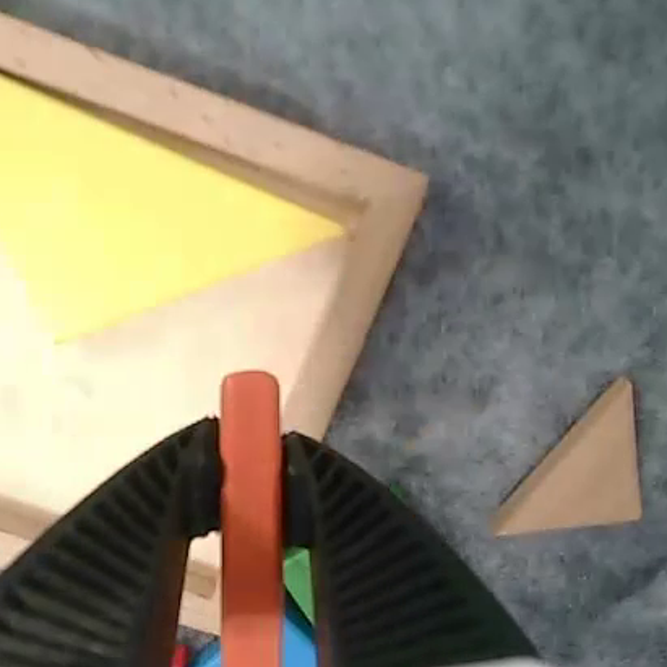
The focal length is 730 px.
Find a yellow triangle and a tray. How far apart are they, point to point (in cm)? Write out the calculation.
Yellow triangle: pixel (116, 219), depth ≈ 15.7 cm
Tray: pixel (375, 203), depth ≈ 15.3 cm
Difference in the image plane ≈ 5.5 cm
Depth difference = 15.7 - 15.3 = 0.4 cm
Distance = sqrt(difference in the image plane^2 + depth difference^2) = sqrt(5.5^2 + 0.4^2) = 5.5 cm
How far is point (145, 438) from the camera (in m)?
0.178
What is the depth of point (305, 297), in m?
0.166
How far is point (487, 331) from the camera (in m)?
0.168
